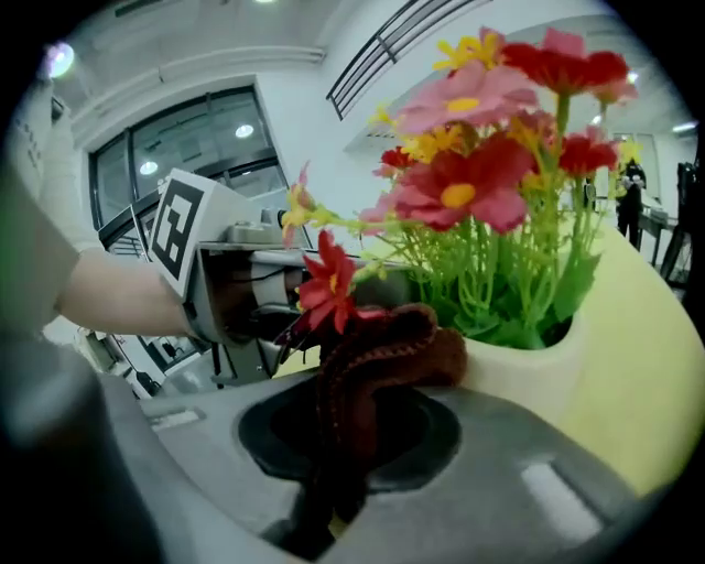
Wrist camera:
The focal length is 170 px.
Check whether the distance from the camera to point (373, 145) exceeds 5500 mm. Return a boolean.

false

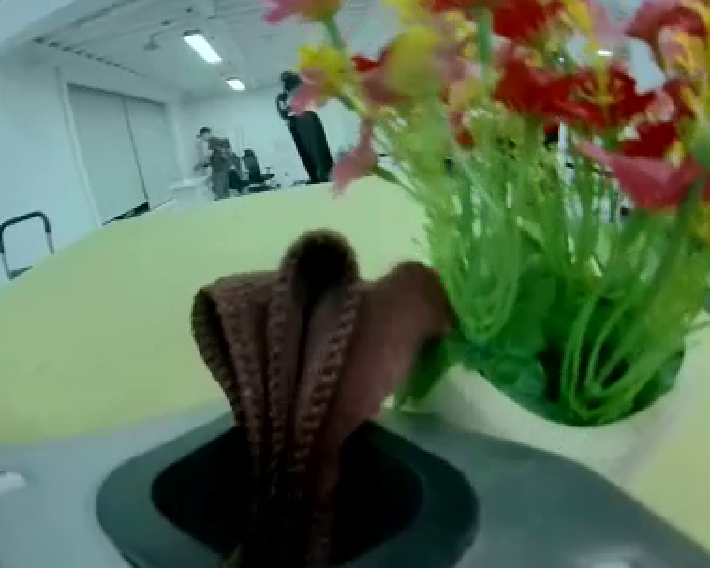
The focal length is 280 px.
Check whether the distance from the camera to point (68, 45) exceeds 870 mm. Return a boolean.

true

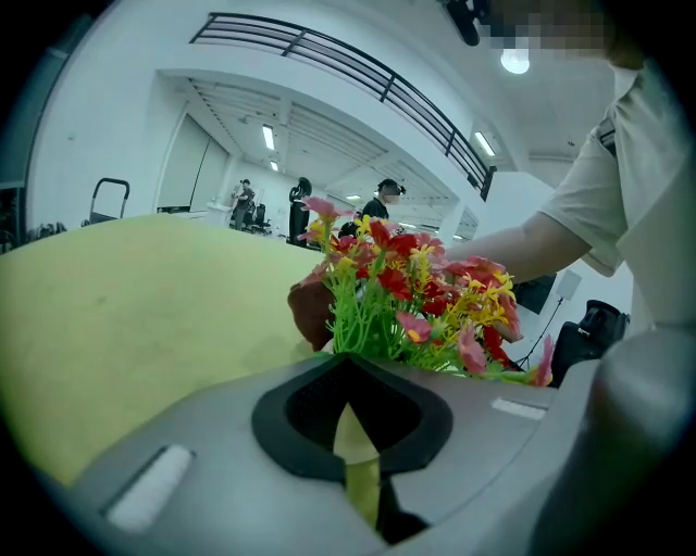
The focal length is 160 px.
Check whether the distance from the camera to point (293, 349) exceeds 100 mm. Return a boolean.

true

